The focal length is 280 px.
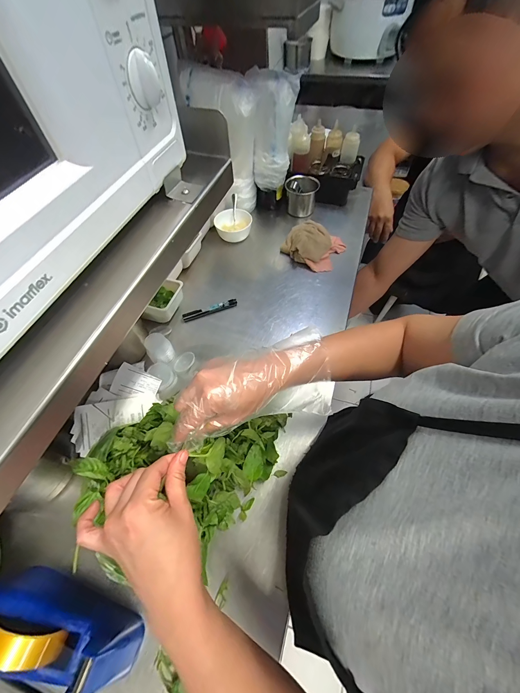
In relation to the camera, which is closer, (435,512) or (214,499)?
(435,512)

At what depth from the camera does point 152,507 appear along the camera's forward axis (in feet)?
0.768

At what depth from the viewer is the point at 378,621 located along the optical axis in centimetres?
17.4

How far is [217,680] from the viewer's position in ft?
0.705

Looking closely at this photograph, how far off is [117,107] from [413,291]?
1.279 m

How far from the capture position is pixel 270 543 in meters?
0.429

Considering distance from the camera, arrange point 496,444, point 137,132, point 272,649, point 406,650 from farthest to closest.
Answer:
point 272,649 → point 137,132 → point 496,444 → point 406,650

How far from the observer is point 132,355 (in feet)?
1.877

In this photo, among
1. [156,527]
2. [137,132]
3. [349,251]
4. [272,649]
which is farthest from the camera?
[349,251]

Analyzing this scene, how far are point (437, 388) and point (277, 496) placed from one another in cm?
32.7

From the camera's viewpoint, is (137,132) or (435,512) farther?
(137,132)

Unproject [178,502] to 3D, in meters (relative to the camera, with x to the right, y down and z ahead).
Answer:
(-0.076, 0.147, 0.260)

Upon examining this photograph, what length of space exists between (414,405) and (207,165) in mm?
373

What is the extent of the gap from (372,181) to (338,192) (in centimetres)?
41.9

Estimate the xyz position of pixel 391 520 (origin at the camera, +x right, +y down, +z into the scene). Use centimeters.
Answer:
(9.5, 12.6, 20.1)

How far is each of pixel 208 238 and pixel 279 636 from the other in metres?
0.843

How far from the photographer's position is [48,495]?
1.536 ft

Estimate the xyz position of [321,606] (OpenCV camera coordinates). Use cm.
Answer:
(4.7, 19.7, 20.9)

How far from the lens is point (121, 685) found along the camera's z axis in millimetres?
356

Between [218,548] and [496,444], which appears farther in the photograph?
[218,548]

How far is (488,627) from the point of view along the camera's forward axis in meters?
0.140

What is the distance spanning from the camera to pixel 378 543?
19.8 centimetres

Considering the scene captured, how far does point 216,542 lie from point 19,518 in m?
0.325
